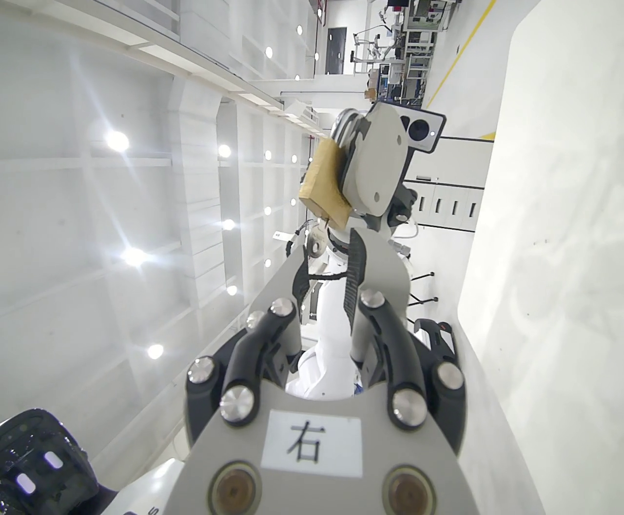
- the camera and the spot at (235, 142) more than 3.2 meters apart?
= Yes
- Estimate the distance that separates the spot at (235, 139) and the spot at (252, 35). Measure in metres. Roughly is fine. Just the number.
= 2.1
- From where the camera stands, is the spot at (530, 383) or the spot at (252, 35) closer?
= spot at (530, 383)
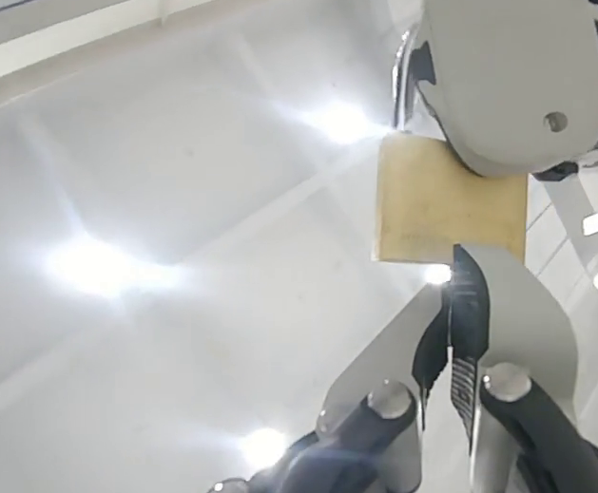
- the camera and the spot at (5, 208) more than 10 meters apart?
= No
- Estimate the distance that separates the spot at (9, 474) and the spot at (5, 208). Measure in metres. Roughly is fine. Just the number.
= 2.0
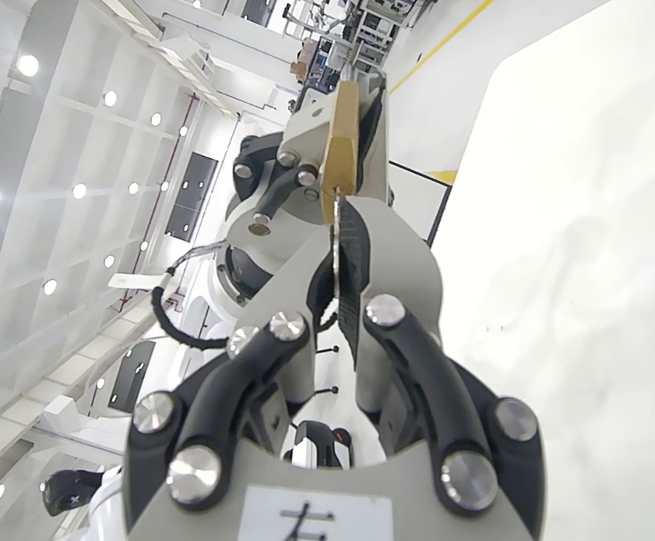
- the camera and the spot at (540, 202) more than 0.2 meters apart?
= Yes
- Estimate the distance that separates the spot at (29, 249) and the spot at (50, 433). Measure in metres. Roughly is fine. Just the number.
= 2.5
